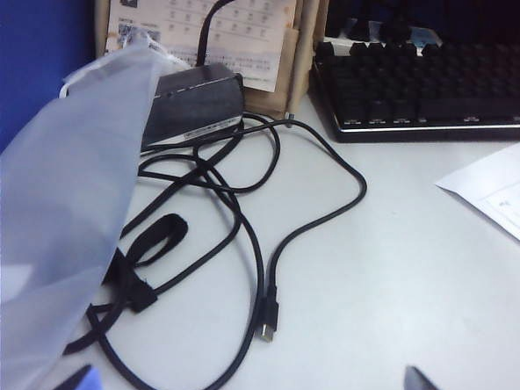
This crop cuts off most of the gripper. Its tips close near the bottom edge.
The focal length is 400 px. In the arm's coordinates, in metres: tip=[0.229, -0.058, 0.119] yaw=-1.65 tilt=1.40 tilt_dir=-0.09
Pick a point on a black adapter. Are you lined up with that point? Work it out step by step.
Black adapter: pixel (189, 100)
Going straight down, the gripper lands: below the picture
Error right in the picture ≈ -0.068 m
Error up in the picture ≈ 0.244 m
Picture right, in the arm's axes = (cos(yaw), sin(yaw)) = (cos(-1.65), sin(-1.65)) = (-0.079, -0.997)
Picture up, in the arm's axes = (-sin(yaw), cos(yaw)) = (0.997, -0.079)
Move = error right × picture right + error up × picture up = -0.068 × (-0.079, -0.997) + 0.244 × (0.997, -0.079) = (0.249, 0.049) m
Target = tip + move = (0.229, -0.058) + (0.249, 0.049) = (0.478, -0.009) m
Length of the move = √(0.249² + 0.049²) = 0.254 m
Lined up (within 0.02 m)? 0.254 ≥ 0.02, so no
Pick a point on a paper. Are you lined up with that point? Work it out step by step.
Paper: pixel (518, 198)
Going straight down, the gripper lands: below the picture
Error right in the picture ≈ 0.205 m
Error up in the picture ≈ 0.216 m
Picture right, in the arm's axes = (cos(yaw), sin(yaw)) = (cos(-1.65), sin(-1.65)) = (-0.079, -0.997)
Picture up, in the arm's axes = (-sin(yaw), cos(yaw)) = (0.997, -0.079)
Move = error right × picture right + error up × picture up = 0.205 × (-0.079, -0.997) + 0.216 × (0.997, -0.079) = (0.199, -0.221) m
Target = tip + move = (0.229, -0.058) + (0.199, -0.221) = (0.428, -0.279) m
Length of the move = √(0.199² + (-0.221)²) = 0.297 m
Lined up (within 0.02 m)? 0.297 ≥ 0.02, so no
